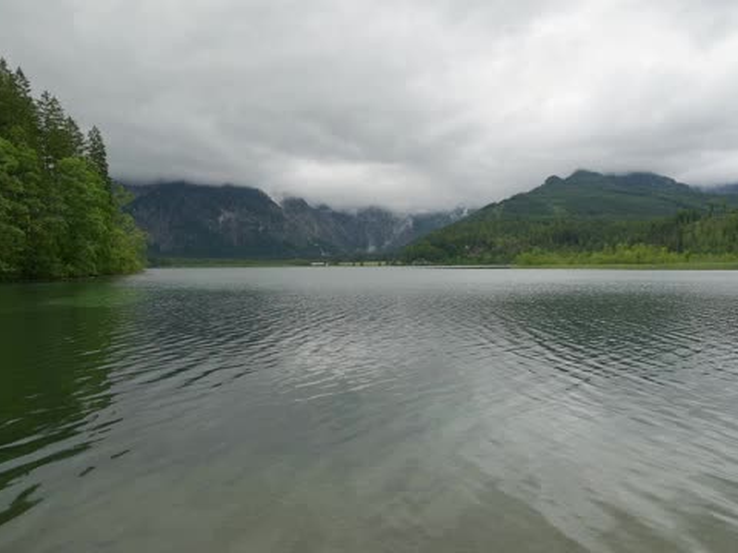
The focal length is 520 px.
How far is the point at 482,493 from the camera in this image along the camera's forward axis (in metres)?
13.5

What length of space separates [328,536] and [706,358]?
30772mm

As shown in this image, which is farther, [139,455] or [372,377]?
[372,377]

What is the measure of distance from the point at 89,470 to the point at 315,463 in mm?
6382

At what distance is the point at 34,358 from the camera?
102ft

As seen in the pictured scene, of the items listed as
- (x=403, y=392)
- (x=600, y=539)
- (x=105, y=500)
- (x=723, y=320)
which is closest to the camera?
(x=600, y=539)

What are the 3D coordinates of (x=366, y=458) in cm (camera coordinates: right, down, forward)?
(-7, 565, 1613)

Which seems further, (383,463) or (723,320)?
(723,320)

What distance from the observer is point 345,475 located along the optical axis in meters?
14.7

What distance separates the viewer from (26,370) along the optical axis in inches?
1100

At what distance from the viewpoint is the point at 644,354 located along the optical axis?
34.0 m

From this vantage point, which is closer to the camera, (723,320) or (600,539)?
(600,539)

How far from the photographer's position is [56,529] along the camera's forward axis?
11594mm

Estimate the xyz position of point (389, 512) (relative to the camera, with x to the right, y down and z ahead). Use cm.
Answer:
(50, 563, 1240)

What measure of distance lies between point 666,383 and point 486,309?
126ft

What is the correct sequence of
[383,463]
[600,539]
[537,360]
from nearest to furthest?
[600,539] < [383,463] < [537,360]

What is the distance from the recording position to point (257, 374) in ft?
94.1

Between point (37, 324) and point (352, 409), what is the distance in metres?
35.5

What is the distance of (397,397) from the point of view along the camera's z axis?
78.1 feet

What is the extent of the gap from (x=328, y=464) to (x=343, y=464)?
1.51ft

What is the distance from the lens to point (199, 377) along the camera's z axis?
27530 mm

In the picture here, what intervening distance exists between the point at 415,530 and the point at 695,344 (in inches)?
1358

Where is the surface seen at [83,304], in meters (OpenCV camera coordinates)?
(-33.38, 3.35, 61.81)
